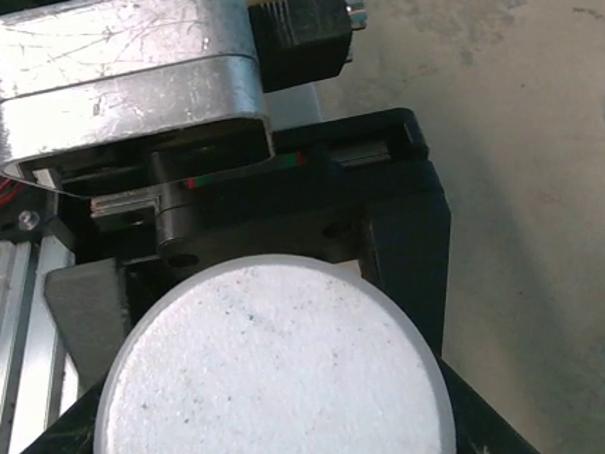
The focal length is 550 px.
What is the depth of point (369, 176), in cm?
13.7
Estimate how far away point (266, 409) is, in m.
0.061
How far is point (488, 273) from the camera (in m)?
0.310
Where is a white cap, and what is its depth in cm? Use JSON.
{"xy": [272, 398], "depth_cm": 6.1}
